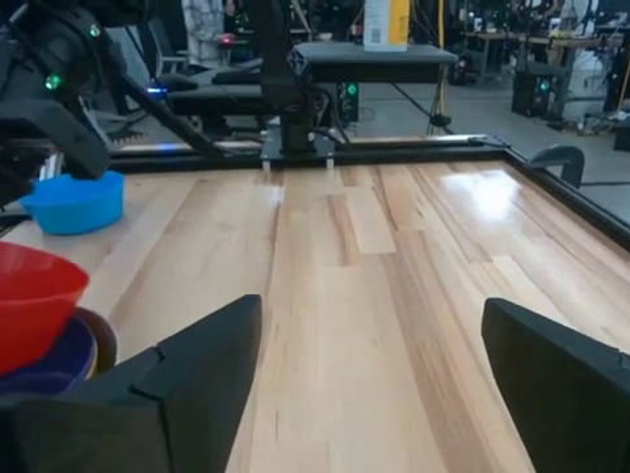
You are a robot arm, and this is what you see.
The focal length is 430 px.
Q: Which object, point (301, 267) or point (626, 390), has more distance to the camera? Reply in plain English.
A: Probably point (301, 267).
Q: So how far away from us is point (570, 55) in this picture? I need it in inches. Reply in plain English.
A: The camera is 136.2 inches from point (570, 55).
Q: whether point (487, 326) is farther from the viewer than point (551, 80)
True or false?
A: false
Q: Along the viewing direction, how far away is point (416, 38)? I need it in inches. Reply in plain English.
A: Approximately 46.7 inches.
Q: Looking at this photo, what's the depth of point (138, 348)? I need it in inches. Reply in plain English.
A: About 3.0 inches from the camera.
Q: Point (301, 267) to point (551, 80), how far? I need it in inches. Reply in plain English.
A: Best guess: 159.5 inches.
